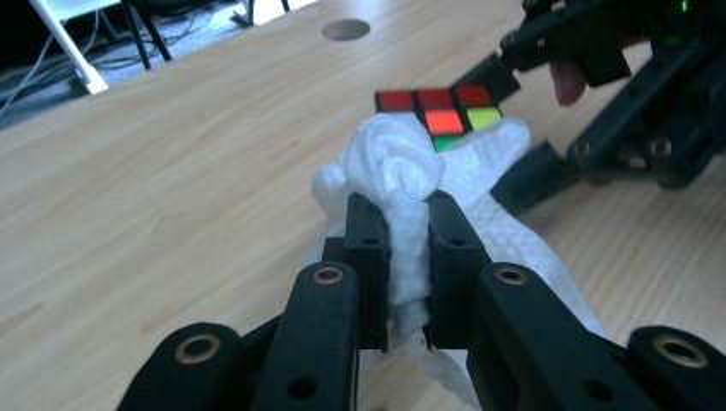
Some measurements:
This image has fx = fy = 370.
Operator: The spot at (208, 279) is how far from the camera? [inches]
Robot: 7.9 in, roughly.
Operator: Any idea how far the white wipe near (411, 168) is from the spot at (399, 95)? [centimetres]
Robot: 8.8 cm or so.
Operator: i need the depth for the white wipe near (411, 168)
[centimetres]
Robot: About 9.9 cm from the camera.
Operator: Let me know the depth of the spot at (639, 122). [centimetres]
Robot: Around 12.1 cm.
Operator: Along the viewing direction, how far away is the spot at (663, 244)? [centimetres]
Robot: That's 19.9 cm.
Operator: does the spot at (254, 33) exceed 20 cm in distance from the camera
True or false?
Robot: True
